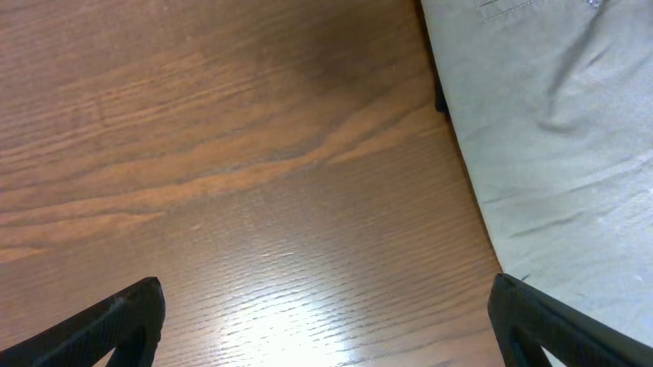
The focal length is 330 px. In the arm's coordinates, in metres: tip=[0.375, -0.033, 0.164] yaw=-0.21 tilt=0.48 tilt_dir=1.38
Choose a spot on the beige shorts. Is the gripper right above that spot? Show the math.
Beige shorts: at (551, 134)
Where the gripper would land: (326, 235)
Gap right in the picture ≈ 0.157 m
Gap up in the picture ≈ 0.075 m
Picture right, in the arm's axes = (cos(yaw), sin(yaw)) = (cos(-0.21), sin(-0.21)) = (0.978, -0.208)
Picture up, in the arm's axes = (-sin(yaw), cos(yaw)) = (0.208, 0.978)
Move = gap right × picture right + gap up × picture up = 0.157 × (0.978, -0.208) + 0.075 × (0.208, 0.978) = (0.169, 0.041) m
Target = tip + move = (0.375, -0.033) + (0.169, 0.041) = (0.544, 0.008) m
Length of the move = √(0.169² + 0.041²) = 0.174 m
Lined up (within 0.02 m)? 0.174 ≥ 0.02, so no
